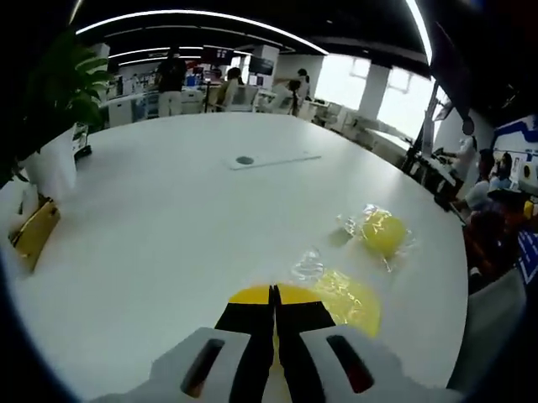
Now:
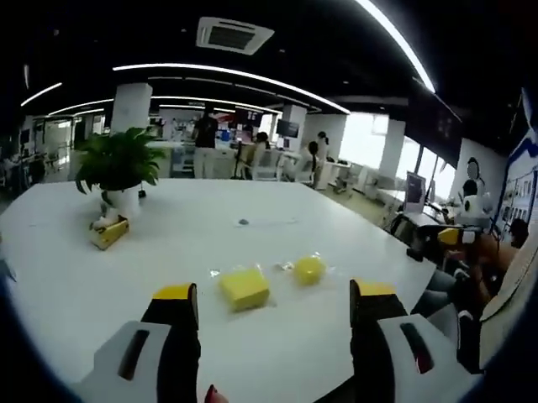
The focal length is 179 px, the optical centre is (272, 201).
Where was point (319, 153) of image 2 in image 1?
[299, 90]
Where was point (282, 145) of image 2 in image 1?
[255, 83]
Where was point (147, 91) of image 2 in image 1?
[104, 52]
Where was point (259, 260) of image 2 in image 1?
[302, 229]
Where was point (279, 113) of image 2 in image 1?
[249, 55]
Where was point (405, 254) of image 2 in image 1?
[435, 203]
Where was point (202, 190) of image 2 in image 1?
[172, 129]
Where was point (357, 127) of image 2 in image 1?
[335, 68]
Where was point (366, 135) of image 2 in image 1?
[344, 77]
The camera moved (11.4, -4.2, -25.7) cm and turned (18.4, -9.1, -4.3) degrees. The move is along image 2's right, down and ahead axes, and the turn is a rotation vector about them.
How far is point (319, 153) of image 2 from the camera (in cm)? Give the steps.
Match in image 1: (299, 90)
Lens distortion: too large to triangulate
Depth ~ 358.2 cm
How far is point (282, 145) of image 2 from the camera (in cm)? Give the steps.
Match in image 1: (255, 83)
Lens distortion: too large to triangulate
Depth ~ 393.3 cm
